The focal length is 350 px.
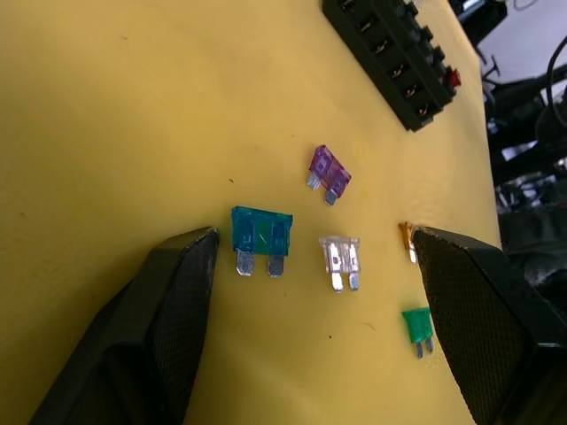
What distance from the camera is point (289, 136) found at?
0.437ft

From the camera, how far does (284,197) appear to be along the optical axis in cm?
12.0

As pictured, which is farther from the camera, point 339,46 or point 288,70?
point 339,46

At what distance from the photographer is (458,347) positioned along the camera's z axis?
0.08 metres

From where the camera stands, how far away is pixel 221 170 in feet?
0.34

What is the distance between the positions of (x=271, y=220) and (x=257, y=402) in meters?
0.05

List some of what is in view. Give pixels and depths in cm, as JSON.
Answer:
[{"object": "small teal plastic blade fuse", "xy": [260, 235], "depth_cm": 10.0}]

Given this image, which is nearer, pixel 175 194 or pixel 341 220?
pixel 175 194

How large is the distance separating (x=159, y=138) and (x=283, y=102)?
0.06 metres

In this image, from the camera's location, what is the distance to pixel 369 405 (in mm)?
116

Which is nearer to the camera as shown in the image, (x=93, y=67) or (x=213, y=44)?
(x=93, y=67)

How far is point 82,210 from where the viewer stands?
0.246 feet

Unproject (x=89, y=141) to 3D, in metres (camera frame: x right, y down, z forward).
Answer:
(-0.045, -0.016, 0.080)

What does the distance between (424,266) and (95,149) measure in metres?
0.09

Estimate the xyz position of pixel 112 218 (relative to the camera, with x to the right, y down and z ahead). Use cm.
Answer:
(-3.9, 0.1, 7.9)

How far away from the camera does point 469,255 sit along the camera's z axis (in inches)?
2.90

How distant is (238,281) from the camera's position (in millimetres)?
96

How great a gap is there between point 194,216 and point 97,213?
0.02 meters
